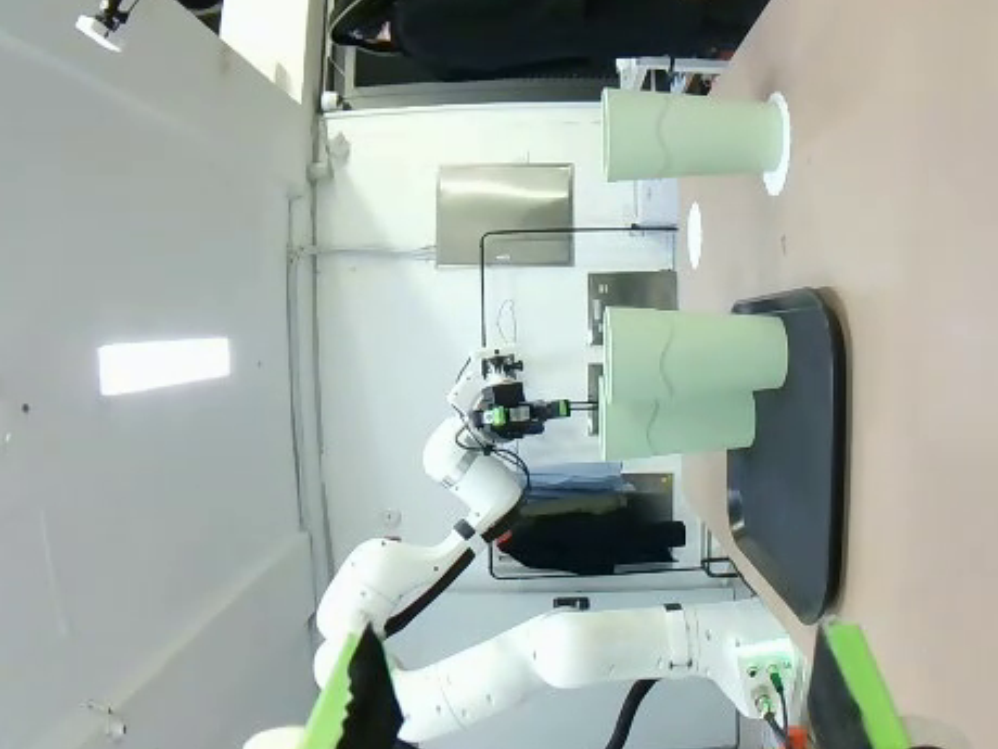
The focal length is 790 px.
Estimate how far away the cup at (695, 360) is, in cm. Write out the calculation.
Actual size ≈ 7.1 cm
Edges: (695, 313), (695, 396)
Size in the image = 396 − 313 = 83 px
Depth = focal length × actual size ÷ size in the image = 790 × 7.1 ÷ 83 = 67.6 cm
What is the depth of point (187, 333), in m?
2.92
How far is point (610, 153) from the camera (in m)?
0.65
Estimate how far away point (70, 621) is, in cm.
203.4
